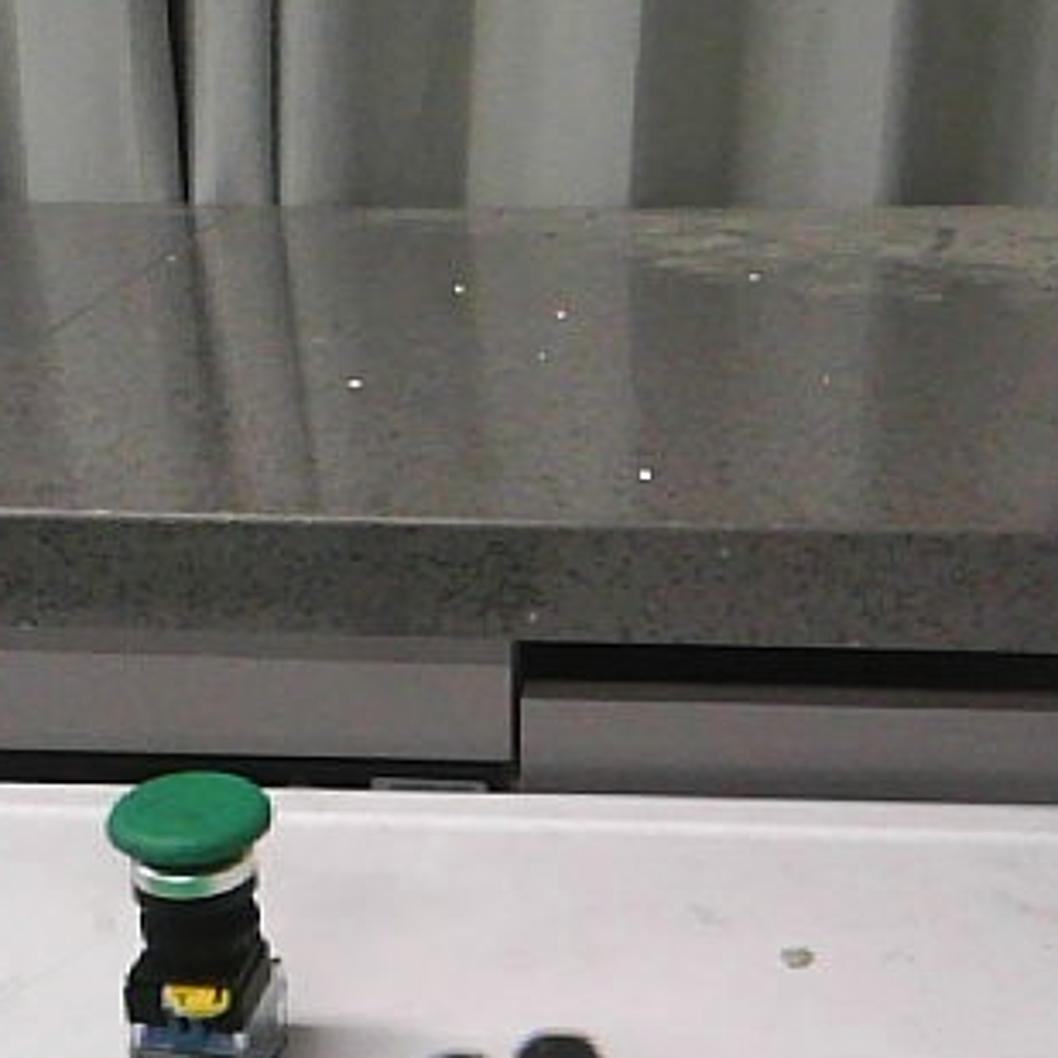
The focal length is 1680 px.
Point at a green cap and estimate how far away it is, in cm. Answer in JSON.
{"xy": [196, 820], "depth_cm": 38.7}
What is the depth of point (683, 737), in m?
0.556
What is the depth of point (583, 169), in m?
0.951
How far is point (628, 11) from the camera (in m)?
0.890
